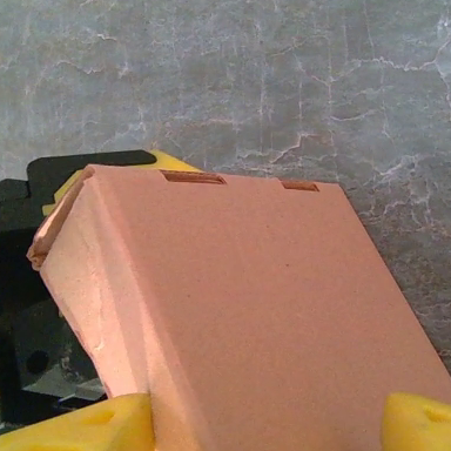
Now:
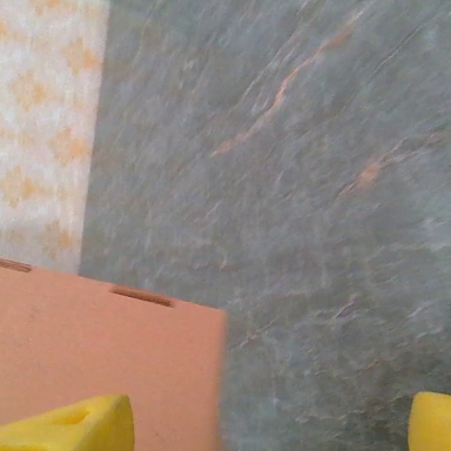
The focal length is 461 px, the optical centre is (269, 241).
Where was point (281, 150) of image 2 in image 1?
out of view
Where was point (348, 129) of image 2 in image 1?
out of view
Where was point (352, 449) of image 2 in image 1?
hidden
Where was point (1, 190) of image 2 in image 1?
out of view
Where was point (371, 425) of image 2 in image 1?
hidden
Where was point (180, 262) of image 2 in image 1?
[67, 63]
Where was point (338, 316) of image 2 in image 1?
[277, 161]
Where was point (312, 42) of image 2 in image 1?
out of view
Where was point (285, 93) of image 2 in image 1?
out of view
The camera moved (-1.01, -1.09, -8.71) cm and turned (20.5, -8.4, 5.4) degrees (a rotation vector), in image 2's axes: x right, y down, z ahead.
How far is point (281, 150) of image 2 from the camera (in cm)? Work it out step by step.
In image 1: out of view, so can't triangulate
Depth ≈ 33.7 cm
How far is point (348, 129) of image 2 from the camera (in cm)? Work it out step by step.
In image 1: out of view, so can't triangulate
Depth ≈ 28.6 cm
